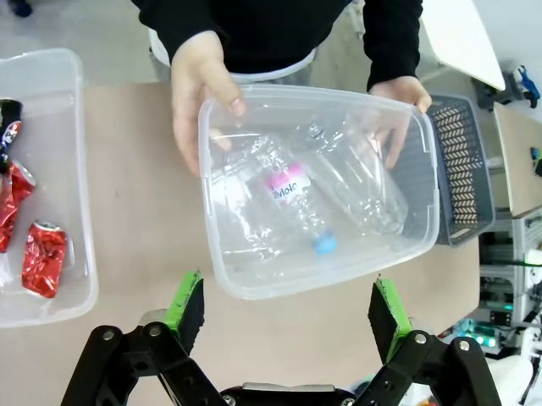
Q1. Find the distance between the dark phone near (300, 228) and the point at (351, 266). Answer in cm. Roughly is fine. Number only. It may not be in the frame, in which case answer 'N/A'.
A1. N/A

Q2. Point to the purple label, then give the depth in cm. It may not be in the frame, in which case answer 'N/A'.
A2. (286, 182), 35 centimeters

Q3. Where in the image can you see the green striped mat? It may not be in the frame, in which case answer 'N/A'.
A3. N/A

